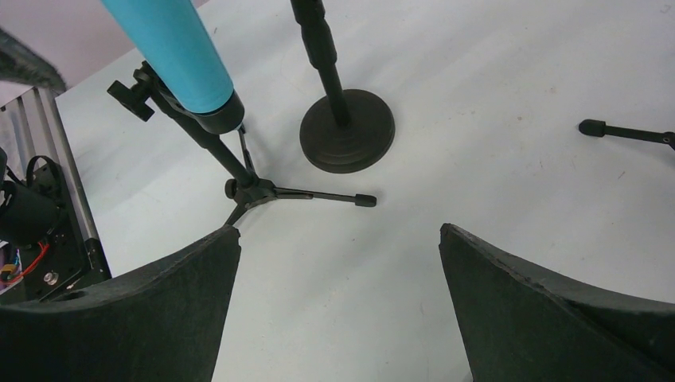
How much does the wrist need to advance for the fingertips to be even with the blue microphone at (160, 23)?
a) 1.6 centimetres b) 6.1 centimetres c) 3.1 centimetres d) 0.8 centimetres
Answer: b
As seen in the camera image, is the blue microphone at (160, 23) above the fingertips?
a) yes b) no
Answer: a
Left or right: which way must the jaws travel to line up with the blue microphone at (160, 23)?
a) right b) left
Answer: b
